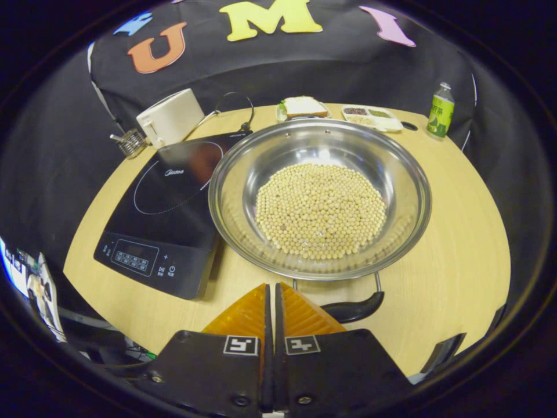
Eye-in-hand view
Input: The spot at <317, 295> closer than the spot at <170, 134>? Format: JSON
Output: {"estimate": true}
Input: Depth of the spot at <189, 188> from the viewer? Measure in meters. Format: JSON
Output: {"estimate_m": 0.272}
Input: Using depth, how far is the spot at <317, 295> from the spot at <337, 162>? Measure in meters. Format: JSON
Output: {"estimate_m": 0.232}
Input: At what distance from the camera does the spot at <372, 316> appear? Measure in meters. Format: JSON
Output: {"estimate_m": 0.165}
Input: Does the spot at <337, 162> sit beyond the 0.2 metres mark from the camera? Format: JSON
Output: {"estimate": true}
Input: Check: the spot at <189, 98> nearer than 0.3 metres to camera? Format: JSON
Output: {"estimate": false}
Input: Camera-to-spot at <293, 219> range? Measure in meters. Format: JSON
Output: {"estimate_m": 0.246}
